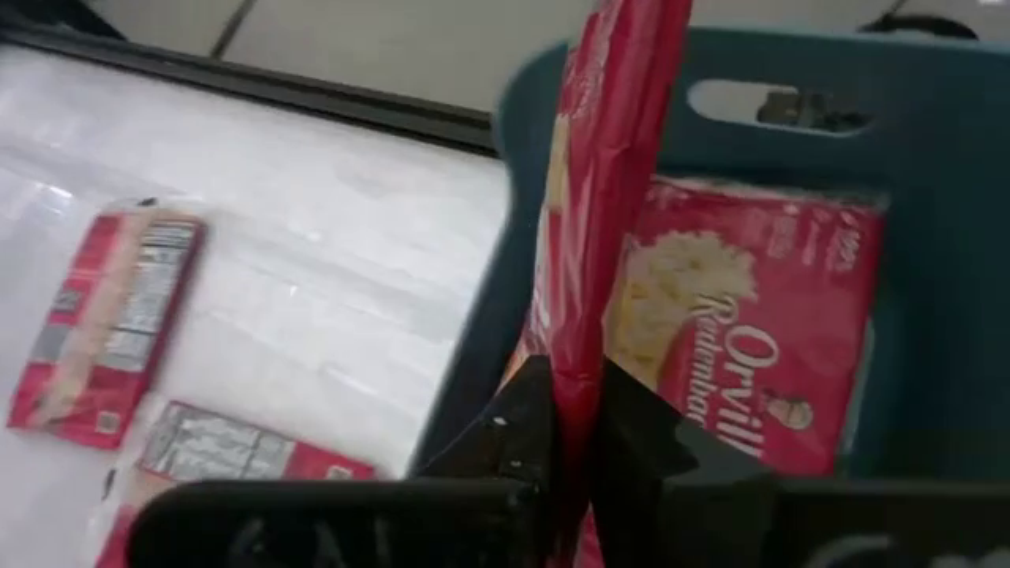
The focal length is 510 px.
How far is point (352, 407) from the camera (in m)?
0.284
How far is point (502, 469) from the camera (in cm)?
6.0
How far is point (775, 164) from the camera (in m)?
0.192
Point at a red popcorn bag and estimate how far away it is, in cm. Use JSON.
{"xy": [103, 338], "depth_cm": 33.9}
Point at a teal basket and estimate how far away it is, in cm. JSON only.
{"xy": [927, 155], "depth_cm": 15.9}
